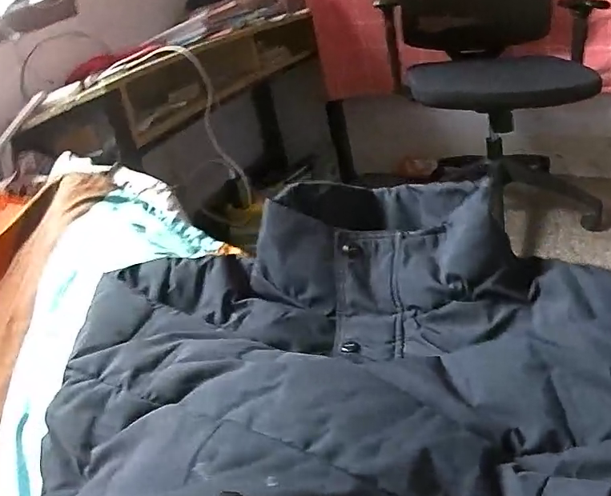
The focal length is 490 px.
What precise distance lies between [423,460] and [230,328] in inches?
9.29

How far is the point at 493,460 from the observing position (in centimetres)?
24.7

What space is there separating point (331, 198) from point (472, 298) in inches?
6.72

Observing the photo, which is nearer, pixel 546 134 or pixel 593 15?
pixel 593 15

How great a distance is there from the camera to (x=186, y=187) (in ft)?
5.297

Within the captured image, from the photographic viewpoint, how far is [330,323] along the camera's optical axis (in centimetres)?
43.4

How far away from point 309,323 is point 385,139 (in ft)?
5.049

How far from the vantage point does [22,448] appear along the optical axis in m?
0.412

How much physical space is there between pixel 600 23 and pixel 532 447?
1.545 meters

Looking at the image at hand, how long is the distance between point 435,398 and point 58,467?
0.292 metres

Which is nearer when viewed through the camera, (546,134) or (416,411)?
(416,411)

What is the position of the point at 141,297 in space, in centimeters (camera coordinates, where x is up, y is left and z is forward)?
(-3.7, 15.0, 43.2)

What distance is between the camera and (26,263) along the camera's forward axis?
624 mm

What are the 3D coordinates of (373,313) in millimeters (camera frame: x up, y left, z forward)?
(-58, -60, 430)

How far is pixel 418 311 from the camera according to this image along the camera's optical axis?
0.412 meters

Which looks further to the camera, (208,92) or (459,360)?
(208,92)

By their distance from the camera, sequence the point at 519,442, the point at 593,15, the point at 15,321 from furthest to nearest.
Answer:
the point at 593,15 → the point at 15,321 → the point at 519,442

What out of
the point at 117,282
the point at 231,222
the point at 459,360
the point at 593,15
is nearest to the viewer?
the point at 459,360

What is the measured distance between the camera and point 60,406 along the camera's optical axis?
1.175 ft

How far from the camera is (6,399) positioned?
18.48 inches

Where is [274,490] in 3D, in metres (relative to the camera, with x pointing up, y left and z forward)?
(-0.120, 0.020, 0.229)

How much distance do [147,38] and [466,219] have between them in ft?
4.407

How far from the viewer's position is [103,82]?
0.846 m
